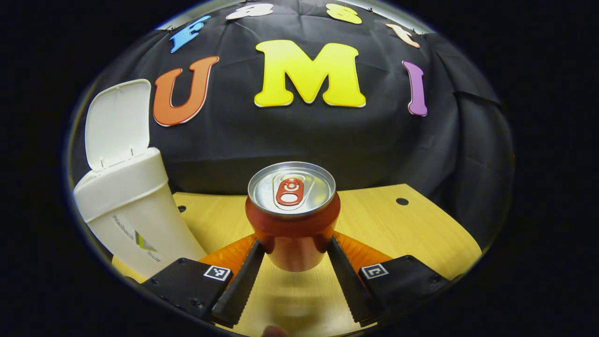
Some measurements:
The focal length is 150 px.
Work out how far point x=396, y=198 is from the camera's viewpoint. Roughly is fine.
450 millimeters.
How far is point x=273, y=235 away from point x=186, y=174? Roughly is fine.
542 millimeters.
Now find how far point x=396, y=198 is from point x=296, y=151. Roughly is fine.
401 millimeters.
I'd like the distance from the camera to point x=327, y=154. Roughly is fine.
455 millimeters.
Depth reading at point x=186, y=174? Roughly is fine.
445 millimeters.
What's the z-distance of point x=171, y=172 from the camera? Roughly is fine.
433 millimeters.
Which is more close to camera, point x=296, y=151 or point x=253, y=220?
Point x=253, y=220.
